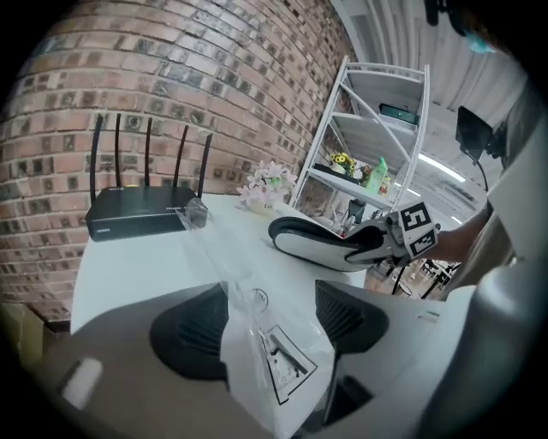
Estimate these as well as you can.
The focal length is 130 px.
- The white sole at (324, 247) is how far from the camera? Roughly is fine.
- Roughly 26 cm from the viewpoint.
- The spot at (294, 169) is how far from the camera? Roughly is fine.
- Roughly 81 cm from the viewpoint.
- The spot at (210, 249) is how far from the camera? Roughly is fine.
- Roughly 23 cm from the viewpoint.
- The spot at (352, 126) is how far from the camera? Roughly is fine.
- Roughly 71 cm from the viewpoint.
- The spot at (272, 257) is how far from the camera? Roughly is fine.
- Roughly 29 cm from the viewpoint.
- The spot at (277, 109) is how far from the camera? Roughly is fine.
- Roughly 51 cm from the viewpoint.
